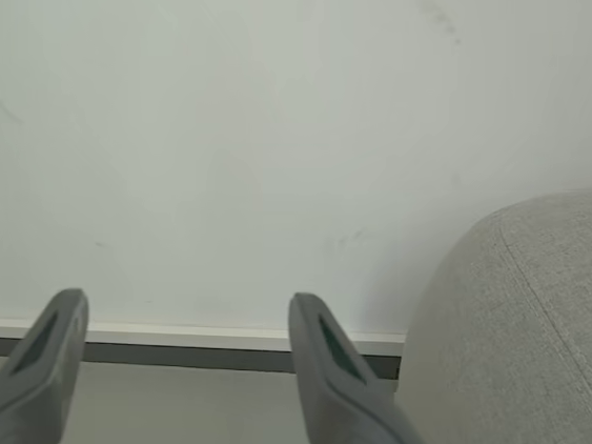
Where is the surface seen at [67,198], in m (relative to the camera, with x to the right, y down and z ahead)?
(-0.264, -0.030, 0.564)

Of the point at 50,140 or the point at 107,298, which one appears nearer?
the point at 50,140

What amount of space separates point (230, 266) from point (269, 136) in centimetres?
16.9

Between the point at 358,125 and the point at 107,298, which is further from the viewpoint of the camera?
the point at 107,298

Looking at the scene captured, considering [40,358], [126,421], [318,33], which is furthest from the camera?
[126,421]

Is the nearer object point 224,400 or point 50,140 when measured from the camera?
point 50,140

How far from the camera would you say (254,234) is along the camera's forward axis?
0.59m

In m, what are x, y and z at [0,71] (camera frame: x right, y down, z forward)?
(-0.300, -0.157, 0.491)

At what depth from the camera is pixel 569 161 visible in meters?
0.55

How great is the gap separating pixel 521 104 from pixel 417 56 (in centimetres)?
10.7

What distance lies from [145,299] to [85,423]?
17.8cm

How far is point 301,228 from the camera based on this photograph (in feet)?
1.93

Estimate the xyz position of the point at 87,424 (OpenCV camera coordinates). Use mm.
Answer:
(-263, 258, 598)

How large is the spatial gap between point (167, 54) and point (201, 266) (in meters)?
0.25

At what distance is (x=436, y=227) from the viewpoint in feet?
1.93

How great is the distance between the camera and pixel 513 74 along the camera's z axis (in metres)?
0.51

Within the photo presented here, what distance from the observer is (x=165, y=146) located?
0.54 meters

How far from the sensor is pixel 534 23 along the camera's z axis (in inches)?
19.16

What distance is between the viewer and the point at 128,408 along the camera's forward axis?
62.4cm

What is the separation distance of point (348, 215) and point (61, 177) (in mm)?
324

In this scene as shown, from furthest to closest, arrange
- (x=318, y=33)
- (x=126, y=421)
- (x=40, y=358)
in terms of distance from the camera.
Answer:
(x=126, y=421) → (x=318, y=33) → (x=40, y=358)

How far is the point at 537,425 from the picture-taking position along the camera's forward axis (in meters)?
0.27
